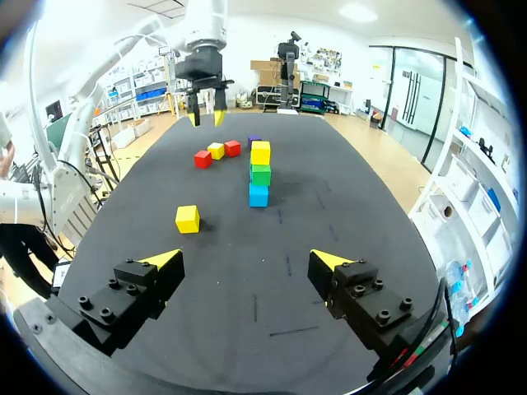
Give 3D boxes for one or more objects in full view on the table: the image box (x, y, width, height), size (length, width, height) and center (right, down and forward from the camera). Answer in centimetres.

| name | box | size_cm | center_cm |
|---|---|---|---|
| blue cube | [250, 184, 19, 23] | [3.0, 2.0, 3.1] | [-0.8, 0.0, 29.4] |

